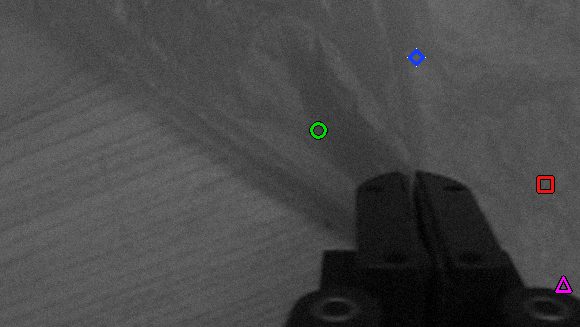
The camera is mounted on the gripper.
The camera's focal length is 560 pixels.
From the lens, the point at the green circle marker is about 10.9 centimeters away.
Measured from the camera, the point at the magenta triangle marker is 10.3 centimeters away.
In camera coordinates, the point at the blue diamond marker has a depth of 12.3 centimeters.
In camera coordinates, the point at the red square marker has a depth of 11.3 centimeters.
